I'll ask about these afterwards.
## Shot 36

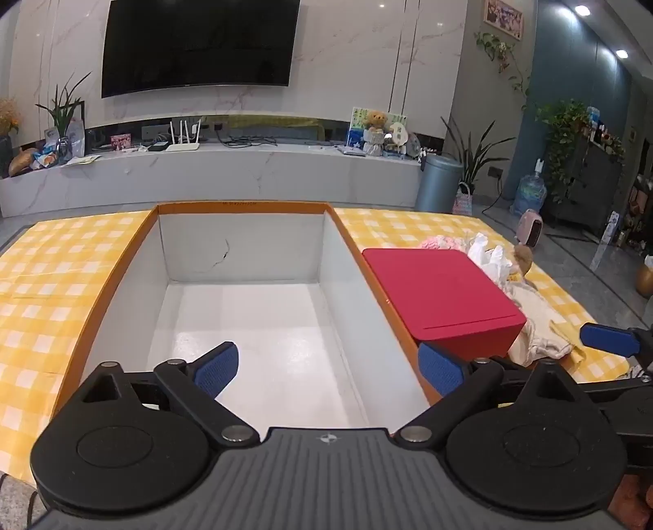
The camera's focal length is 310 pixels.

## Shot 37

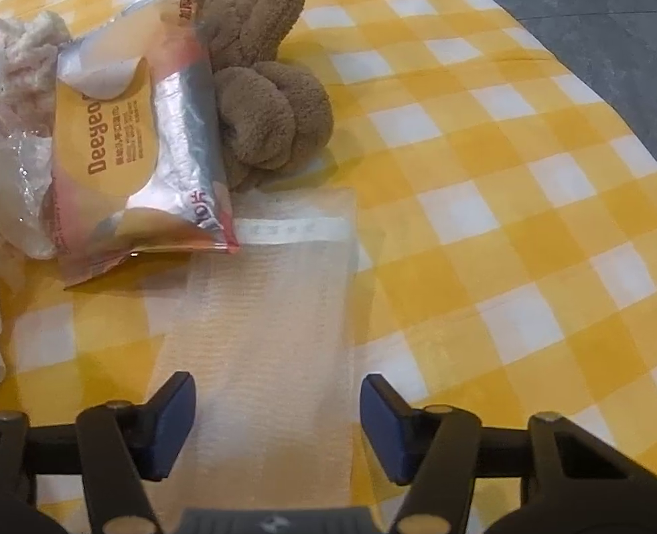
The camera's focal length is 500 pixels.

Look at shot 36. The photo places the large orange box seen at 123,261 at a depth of 22.1 cm.
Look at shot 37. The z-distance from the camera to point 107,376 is 17.3 cm.
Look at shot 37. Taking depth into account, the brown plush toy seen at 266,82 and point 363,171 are 6.0 cm apart.
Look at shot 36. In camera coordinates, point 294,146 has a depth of 178.9 cm.
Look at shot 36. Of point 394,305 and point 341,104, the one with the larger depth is point 341,104.
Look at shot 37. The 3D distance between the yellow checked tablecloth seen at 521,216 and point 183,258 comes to 14.6 cm.
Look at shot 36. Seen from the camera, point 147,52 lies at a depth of 119.5 cm.
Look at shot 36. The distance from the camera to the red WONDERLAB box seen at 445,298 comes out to 22.8 cm.
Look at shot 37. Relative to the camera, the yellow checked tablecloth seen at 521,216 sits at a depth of 20.9 cm.
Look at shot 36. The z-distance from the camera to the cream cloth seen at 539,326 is 30.0 cm.
